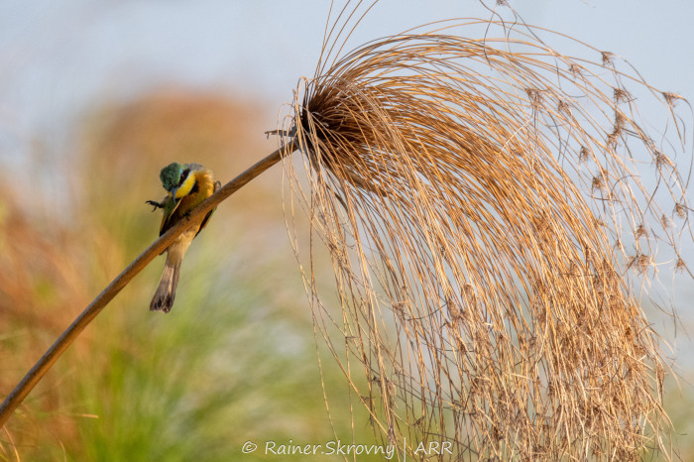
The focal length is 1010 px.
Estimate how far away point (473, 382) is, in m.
0.68
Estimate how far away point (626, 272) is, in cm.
72.7
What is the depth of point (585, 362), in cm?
70.6
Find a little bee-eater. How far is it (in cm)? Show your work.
Pixel: (174, 211)
Edge pixels: (163, 310), (190, 164)
Apparent size = sqrt((190 - 163)^2 + (310 - 164)^2) = 148 px
True size: about 13.5 cm
Depth = focal length * true size / apparent size = 1010 * 13.5 / 148 = 92.1 cm
